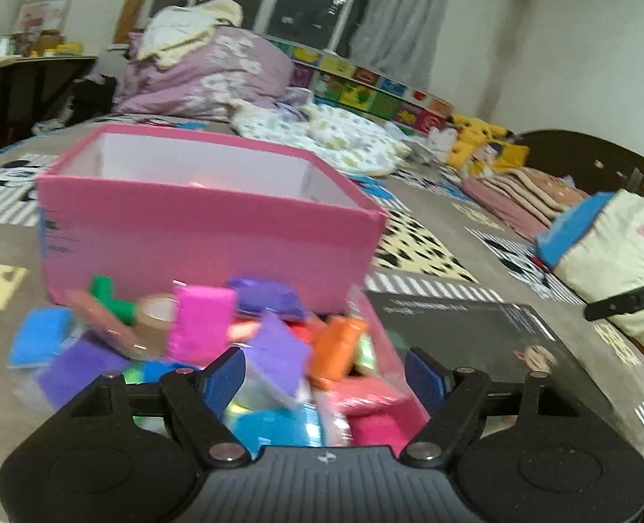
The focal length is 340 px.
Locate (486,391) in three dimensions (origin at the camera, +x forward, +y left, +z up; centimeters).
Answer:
(8.3, -4.7, -3.7)

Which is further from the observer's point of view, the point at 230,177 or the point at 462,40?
the point at 462,40

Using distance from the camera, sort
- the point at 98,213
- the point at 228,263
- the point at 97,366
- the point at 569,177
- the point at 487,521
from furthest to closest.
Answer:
1. the point at 569,177
2. the point at 228,263
3. the point at 98,213
4. the point at 97,366
5. the point at 487,521

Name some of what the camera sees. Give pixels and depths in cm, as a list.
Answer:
- pink box [203, 233]: 22.2 cm
- magenta packet [200, 323]: 19.3 cm
- orange packet [335, 350]: 20.9 cm
- purple packet [279, 355]: 19.2 cm
- dark book [471, 337]: 29.3 cm

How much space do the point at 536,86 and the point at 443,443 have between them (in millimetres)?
2182

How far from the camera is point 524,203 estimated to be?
40.92 inches

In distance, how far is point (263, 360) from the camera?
0.586 feet

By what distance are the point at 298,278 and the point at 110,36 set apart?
73.19 inches

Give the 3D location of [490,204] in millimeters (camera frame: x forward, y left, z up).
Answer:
(1135, -629, 218)

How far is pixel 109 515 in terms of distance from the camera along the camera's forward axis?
35 millimetres

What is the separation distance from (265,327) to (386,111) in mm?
1855

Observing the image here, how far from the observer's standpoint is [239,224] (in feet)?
0.749

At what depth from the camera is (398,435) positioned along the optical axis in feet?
0.654

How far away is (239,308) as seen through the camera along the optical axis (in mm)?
220

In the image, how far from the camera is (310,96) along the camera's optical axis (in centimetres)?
127.1

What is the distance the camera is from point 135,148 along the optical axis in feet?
1.113

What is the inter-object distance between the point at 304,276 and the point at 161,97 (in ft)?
3.475

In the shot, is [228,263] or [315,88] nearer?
[228,263]
